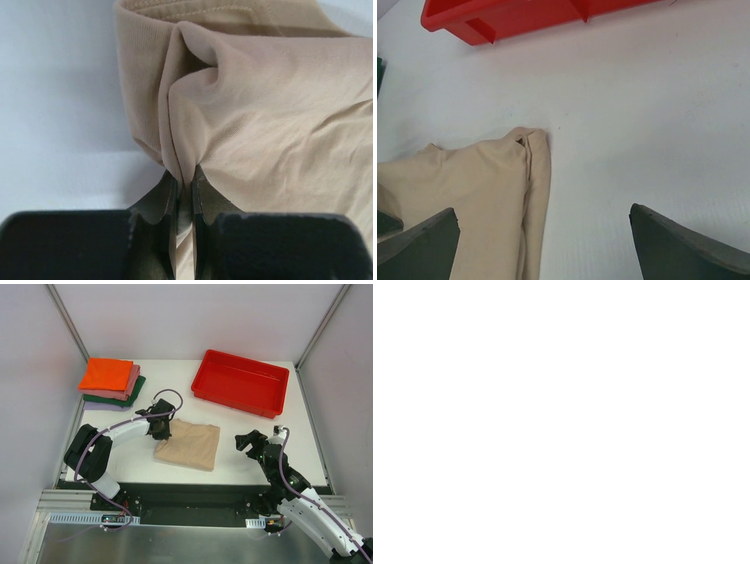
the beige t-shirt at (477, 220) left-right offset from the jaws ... 8.1 cm to the left
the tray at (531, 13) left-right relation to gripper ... Left
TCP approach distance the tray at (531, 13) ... 27.5 cm
